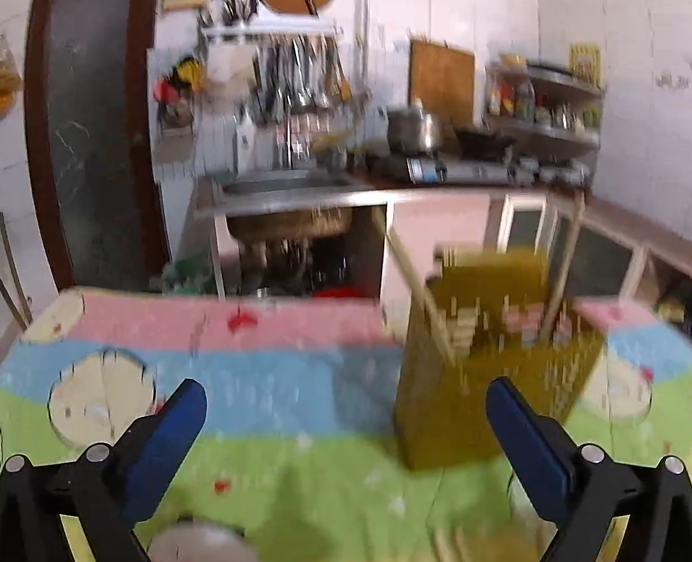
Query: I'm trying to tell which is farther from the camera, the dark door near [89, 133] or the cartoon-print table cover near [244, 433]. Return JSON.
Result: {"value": "dark door"}
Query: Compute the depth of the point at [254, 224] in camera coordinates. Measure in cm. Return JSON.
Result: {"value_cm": 105.2}
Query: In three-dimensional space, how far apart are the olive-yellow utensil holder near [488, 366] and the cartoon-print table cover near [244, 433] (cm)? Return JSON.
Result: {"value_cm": 21.2}
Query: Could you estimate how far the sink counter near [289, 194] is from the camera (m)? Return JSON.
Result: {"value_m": 1.023}
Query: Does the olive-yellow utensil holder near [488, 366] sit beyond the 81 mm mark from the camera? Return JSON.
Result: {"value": true}
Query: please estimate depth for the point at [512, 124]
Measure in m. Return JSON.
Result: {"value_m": 1.655}
